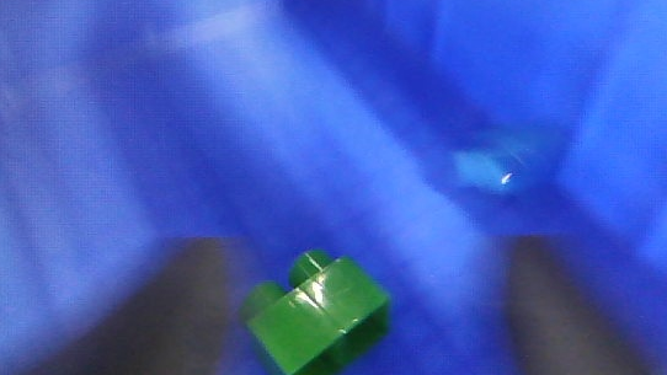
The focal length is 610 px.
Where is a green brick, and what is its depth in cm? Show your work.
Pixel: (318, 320)
Opposite edges: (263, 357), (367, 274)
Size in the image = √((367 - 263)² + (357 - 274)²) = 133 px
Physical size ≈ 6.0 cm
Distance from the camera = focal length × physical size / size in the image = 610 × 6.0 / 133 = 27.5 cm
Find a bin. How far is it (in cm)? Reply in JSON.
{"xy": [619, 69], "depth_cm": 30.8}
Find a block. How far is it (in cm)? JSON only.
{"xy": [502, 167], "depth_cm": 36.5}
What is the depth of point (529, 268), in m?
0.098
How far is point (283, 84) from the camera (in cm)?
44.7
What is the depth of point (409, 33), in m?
0.461
